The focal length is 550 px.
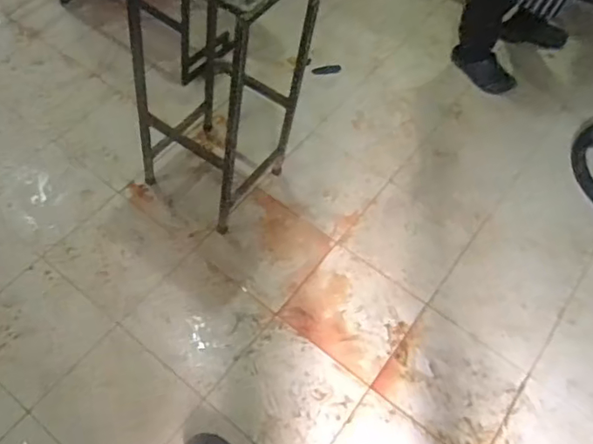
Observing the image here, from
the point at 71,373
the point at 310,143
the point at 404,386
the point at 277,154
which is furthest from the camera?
the point at 310,143

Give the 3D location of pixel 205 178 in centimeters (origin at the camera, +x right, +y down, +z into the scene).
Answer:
(-28.7, -13.4, 168.1)

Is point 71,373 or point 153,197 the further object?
point 153,197

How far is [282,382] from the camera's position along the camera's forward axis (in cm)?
139.0

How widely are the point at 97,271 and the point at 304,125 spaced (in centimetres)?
80.5

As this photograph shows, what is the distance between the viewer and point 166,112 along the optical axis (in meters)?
1.865

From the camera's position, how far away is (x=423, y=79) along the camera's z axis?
2031 mm

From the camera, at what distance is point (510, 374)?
1.523 metres

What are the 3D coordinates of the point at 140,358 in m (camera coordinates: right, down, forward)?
(-0.400, 0.350, 1.352)

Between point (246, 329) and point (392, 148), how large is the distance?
2.555ft

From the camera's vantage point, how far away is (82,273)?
143.1 centimetres

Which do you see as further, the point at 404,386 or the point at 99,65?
the point at 99,65

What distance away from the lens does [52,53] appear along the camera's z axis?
178.6 centimetres

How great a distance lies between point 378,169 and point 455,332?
21.16 inches

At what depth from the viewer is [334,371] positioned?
1.427 meters

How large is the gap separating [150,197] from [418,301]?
822 millimetres

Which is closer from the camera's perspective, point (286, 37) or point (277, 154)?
point (277, 154)

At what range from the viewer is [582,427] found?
1.501m

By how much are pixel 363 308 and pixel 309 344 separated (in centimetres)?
18.4

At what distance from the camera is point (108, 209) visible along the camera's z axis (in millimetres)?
1545

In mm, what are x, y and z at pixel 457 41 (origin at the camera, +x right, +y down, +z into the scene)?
(552, -636, 2050)

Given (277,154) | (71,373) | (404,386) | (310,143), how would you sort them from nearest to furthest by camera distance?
(71,373)
(404,386)
(277,154)
(310,143)

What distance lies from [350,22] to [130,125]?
3.042 feet
